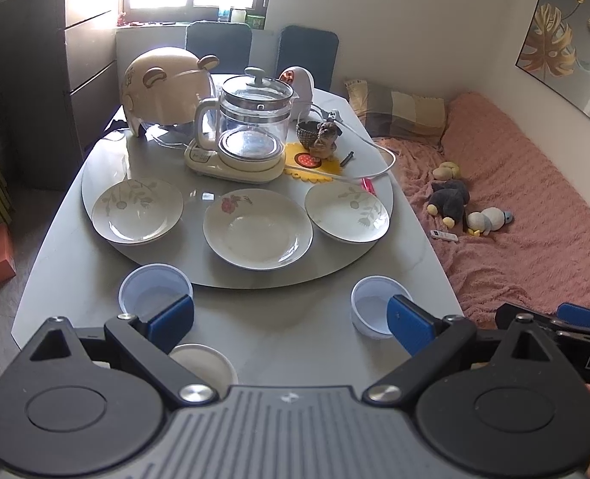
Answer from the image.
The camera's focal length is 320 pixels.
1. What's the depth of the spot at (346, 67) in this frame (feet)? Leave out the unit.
5.9
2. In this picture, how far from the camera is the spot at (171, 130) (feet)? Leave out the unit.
2.7
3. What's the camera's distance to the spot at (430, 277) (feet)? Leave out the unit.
2.2
